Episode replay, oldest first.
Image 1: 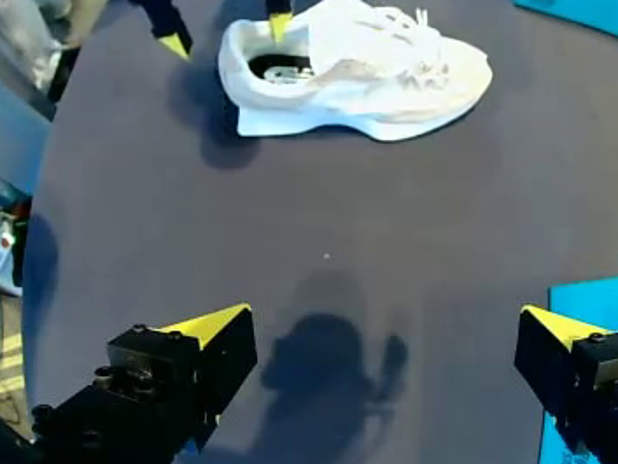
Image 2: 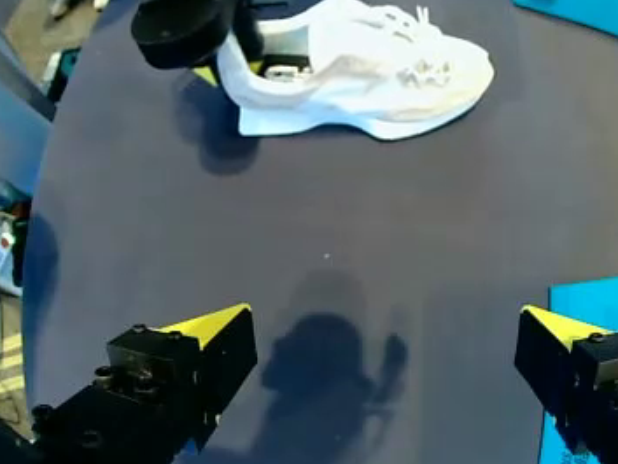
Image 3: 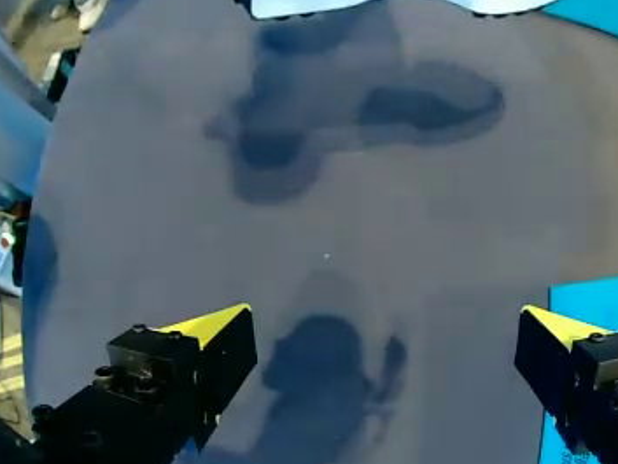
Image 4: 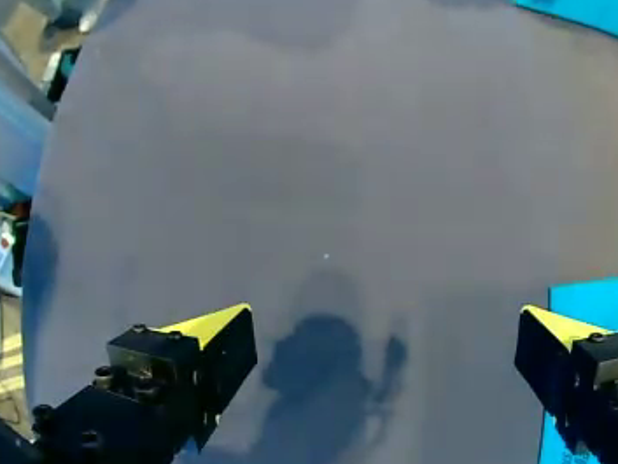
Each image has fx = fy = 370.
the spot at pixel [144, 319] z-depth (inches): 14.4
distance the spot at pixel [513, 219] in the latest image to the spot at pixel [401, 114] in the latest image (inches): 6.8
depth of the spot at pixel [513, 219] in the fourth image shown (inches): 14.0
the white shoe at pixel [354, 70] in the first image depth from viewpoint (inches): 11.2
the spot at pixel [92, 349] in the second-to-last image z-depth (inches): 14.3
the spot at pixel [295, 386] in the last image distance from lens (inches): 13.6
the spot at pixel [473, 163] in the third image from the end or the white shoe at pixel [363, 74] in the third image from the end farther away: spot at pixel [473, 163] in the third image from the end
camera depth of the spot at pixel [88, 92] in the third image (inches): 16.5
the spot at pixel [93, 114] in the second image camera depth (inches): 16.2
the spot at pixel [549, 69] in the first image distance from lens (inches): 15.1
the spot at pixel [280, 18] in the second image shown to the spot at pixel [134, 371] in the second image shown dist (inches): 17.9
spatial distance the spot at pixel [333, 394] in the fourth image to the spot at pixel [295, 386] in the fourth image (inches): 1.5
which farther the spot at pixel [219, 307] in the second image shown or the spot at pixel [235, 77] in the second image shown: spot at pixel [219, 307] in the second image shown
